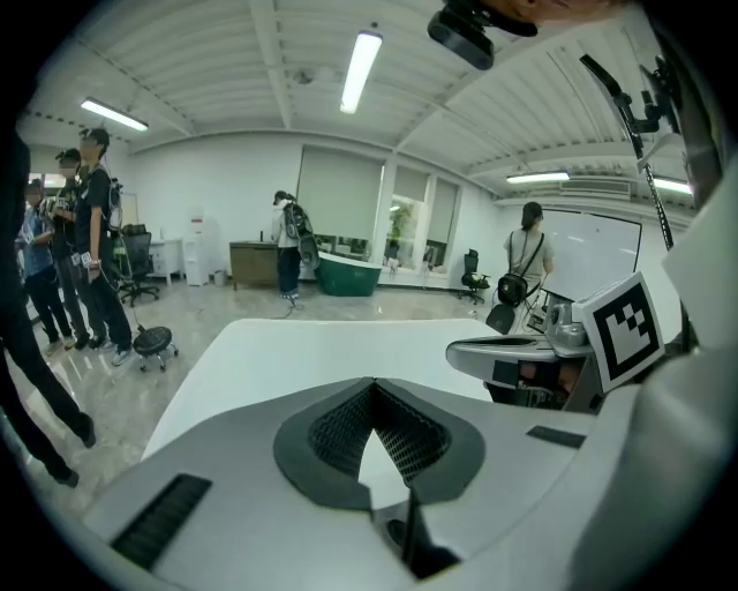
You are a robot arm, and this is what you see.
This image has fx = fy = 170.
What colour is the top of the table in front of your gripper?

The top of the table is white.

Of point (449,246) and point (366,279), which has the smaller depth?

Point (366,279)

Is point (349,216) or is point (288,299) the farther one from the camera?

Point (349,216)

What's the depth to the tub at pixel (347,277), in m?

2.72 m

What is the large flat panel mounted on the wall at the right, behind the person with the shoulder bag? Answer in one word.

Whiteboard

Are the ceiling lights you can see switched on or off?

The ceiling lights are switched on.

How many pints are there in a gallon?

Eight pints

